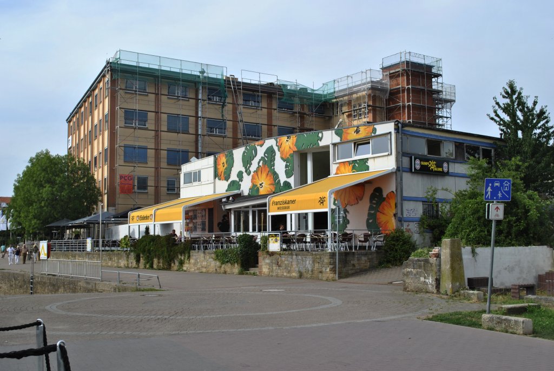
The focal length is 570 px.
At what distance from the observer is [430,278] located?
16.3 m

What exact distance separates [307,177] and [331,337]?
73.3ft

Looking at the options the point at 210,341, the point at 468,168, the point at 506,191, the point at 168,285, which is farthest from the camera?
the point at 468,168

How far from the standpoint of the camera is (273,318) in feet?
39.6

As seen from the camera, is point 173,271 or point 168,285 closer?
point 168,285

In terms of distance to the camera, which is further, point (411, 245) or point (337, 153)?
point (337, 153)

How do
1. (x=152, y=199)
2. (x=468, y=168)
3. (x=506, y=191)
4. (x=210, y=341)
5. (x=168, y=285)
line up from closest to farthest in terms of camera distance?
(x=210, y=341), (x=506, y=191), (x=168, y=285), (x=468, y=168), (x=152, y=199)

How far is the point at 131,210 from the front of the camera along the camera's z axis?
46.6m

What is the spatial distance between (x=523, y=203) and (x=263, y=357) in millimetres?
15034

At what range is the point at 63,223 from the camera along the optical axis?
47906mm

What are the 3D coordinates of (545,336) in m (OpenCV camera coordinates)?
(4.49, 2.53, 9.59)

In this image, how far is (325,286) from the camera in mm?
19797

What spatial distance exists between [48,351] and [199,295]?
13.4 metres

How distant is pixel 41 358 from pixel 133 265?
31.5 m

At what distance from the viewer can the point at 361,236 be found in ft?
83.7

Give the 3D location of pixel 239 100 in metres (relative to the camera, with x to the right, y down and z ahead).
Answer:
(-3.63, -8.20, 55.28)

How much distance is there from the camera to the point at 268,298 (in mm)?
16141

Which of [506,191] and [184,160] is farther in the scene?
[184,160]

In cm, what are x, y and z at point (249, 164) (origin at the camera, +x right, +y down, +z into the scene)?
(-170, -128, 3569)

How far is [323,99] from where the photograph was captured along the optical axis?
193ft

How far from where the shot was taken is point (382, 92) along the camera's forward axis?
54.3 metres

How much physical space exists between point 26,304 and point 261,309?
6600mm

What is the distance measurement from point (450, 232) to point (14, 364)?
1665 cm
